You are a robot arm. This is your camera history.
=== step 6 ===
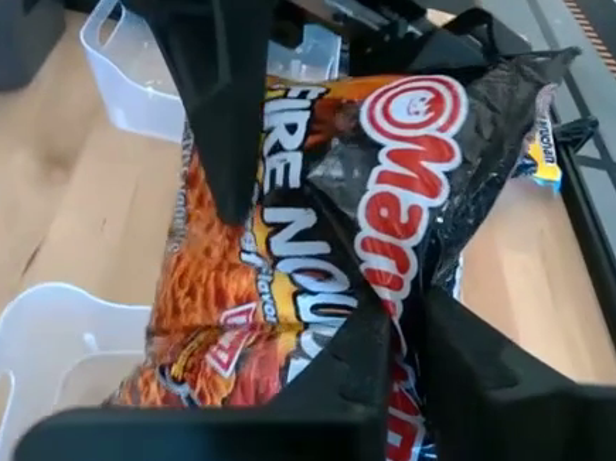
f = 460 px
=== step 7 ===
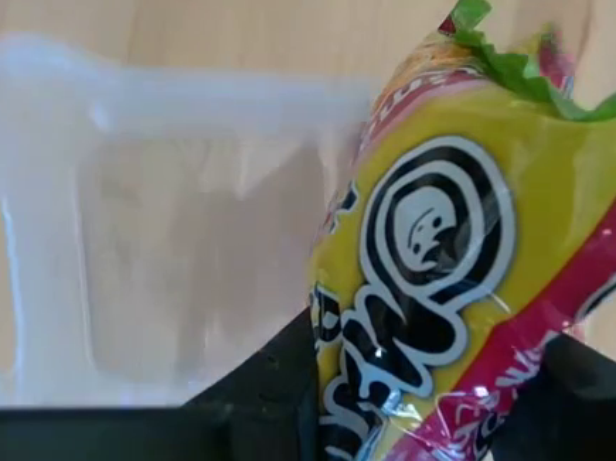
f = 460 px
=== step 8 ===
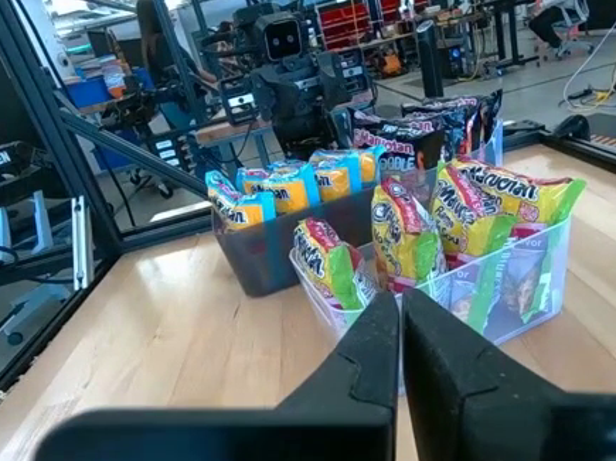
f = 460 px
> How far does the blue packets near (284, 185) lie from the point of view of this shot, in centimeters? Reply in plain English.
Looks like 49.4 centimeters.
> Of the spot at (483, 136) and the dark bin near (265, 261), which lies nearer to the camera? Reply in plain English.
The nearer one is the dark bin near (265, 261).
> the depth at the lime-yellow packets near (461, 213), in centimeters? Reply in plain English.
Around 34.0 centimeters.
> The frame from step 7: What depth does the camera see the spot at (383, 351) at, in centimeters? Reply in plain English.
The depth is 6.7 centimeters.
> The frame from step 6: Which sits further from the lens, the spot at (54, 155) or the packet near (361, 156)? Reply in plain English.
The spot at (54, 155) is deeper.
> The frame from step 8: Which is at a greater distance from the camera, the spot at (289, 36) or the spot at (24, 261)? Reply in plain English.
The spot at (24, 261) is farther.
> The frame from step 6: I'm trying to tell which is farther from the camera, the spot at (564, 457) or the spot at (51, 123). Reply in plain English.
The spot at (51, 123) is the more distant one.
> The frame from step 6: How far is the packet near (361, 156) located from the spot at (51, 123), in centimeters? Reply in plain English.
I get 37.7 centimeters.
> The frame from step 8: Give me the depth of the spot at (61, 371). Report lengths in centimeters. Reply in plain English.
48.9 centimeters, roughly.
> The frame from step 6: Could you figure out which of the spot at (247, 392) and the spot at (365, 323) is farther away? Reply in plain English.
The spot at (247, 392), I'd say.
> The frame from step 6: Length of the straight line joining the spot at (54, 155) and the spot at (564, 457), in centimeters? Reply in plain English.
Just about 42.2 centimeters.
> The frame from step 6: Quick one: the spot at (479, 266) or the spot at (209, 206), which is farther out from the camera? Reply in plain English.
I'd go with the spot at (479, 266).
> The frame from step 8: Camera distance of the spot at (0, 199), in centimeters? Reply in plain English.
That's 83.6 centimeters.
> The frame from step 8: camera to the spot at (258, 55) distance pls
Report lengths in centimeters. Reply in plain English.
It's 58.5 centimeters away.
